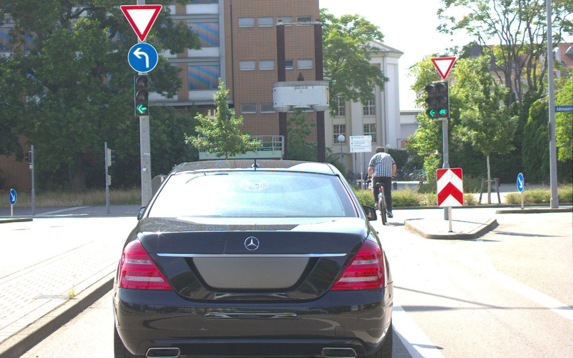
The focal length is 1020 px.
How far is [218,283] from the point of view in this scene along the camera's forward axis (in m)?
6.03

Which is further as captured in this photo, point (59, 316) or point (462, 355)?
point (59, 316)

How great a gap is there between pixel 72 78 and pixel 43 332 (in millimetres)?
50180

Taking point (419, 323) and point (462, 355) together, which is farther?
point (419, 323)

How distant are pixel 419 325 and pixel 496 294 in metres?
2.58

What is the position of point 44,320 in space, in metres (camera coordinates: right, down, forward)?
(-2.13, 1.29, 9.09)

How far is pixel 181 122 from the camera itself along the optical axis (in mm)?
66835

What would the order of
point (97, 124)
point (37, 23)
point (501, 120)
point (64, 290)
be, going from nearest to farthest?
point (64, 290)
point (501, 120)
point (97, 124)
point (37, 23)

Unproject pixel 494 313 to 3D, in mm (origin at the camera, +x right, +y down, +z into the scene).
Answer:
(2128, 1389, 10367)

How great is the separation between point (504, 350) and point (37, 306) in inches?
177

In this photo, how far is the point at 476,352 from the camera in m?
8.23

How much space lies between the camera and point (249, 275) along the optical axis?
5.98 metres

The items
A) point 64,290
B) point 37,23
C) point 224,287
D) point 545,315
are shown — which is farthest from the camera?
point 37,23

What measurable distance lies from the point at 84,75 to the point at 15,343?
5177cm

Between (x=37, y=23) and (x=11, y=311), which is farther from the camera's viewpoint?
(x=37, y=23)

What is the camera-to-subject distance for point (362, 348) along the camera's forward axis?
5.82 m

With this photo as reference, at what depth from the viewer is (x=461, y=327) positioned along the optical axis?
954 centimetres

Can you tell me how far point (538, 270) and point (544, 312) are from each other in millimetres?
4273

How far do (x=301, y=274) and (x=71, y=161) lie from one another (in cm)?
6667

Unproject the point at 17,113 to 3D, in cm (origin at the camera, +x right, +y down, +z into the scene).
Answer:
(-1472, -339, 5635)

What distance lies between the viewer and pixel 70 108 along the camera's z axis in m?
58.8

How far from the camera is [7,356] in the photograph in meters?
7.43

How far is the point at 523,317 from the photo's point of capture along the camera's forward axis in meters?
10.1
